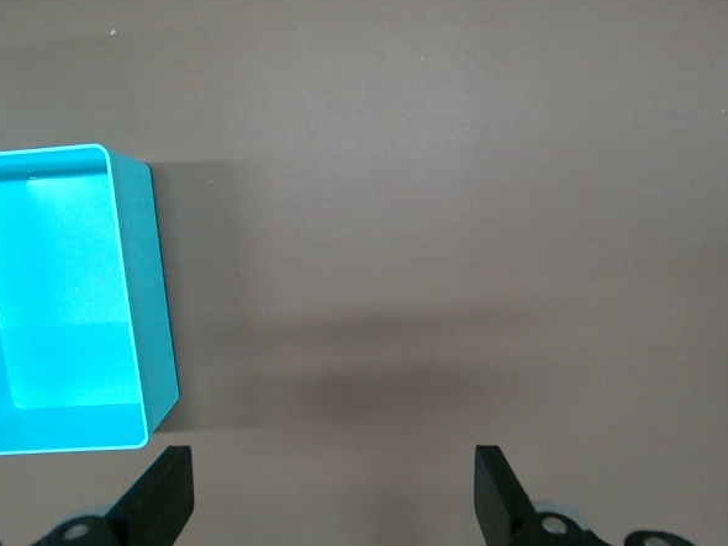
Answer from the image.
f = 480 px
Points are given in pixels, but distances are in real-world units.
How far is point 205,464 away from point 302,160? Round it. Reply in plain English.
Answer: The 3D distance between point 205,464 and point 302,160 comes to 41 cm.
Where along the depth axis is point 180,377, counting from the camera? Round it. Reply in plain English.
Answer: From where the picture was taken, point 180,377 is about 61 cm away.
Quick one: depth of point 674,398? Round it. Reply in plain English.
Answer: The image puts point 674,398 at a depth of 58 cm.
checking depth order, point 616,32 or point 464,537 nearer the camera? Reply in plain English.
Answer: Measured from the camera, the closer of point 616,32 and point 464,537 is point 616,32.
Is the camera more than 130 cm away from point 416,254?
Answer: Nope
